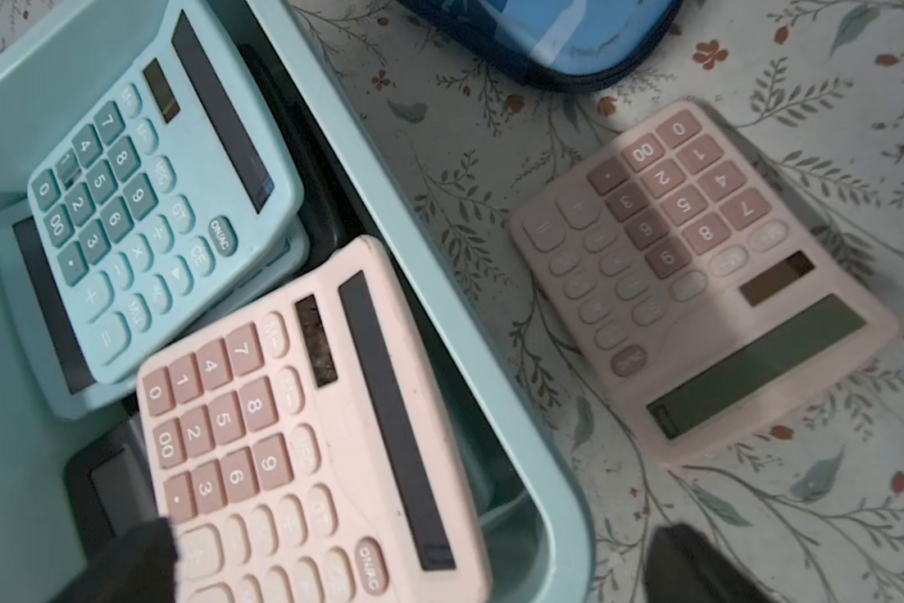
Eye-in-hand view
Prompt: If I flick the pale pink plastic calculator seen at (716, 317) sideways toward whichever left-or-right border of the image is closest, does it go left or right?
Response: right

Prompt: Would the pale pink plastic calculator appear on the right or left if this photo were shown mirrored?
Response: left

